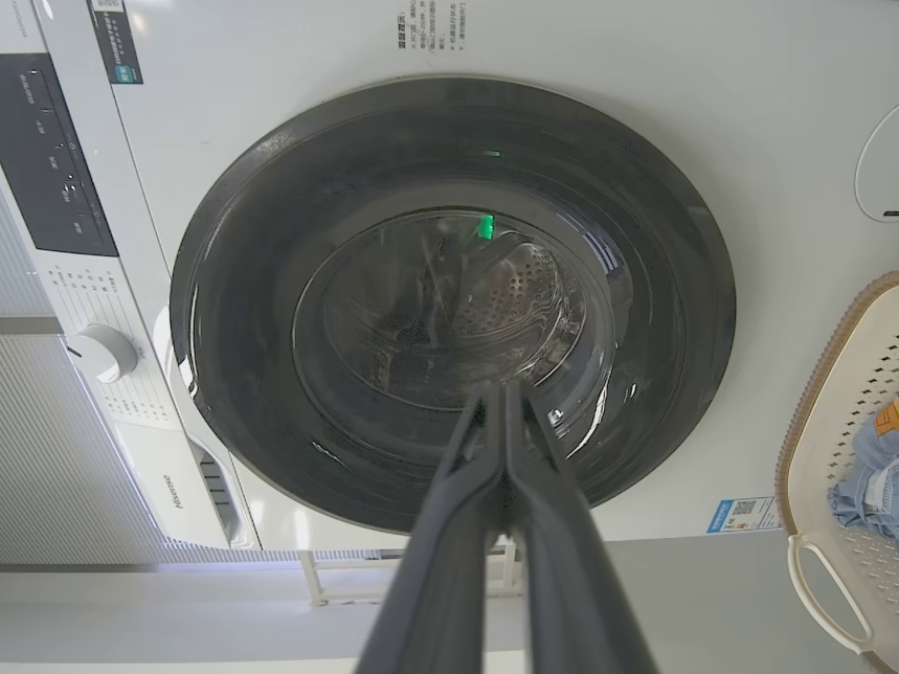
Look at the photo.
Measure the dark control panel for me, longest side. (in cm) Round it.

14 centimeters end to end.

distance camera the dark control panel
(in cm) Round it.

The depth is 36 centimeters.

